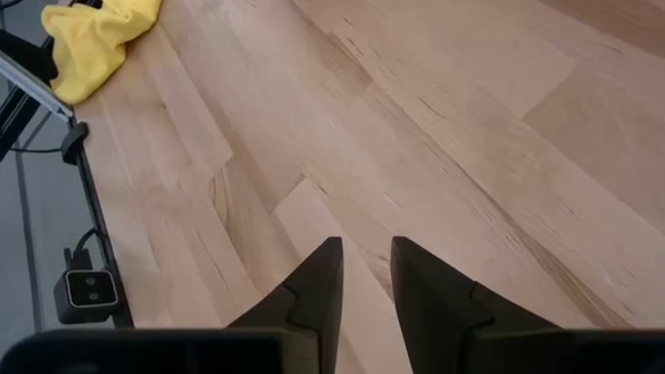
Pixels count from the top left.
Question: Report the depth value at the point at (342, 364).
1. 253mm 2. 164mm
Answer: 1.

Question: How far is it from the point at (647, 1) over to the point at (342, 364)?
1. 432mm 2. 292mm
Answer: 2.

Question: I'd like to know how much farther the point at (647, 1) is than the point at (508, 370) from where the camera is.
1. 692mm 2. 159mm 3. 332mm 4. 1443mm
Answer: 2.

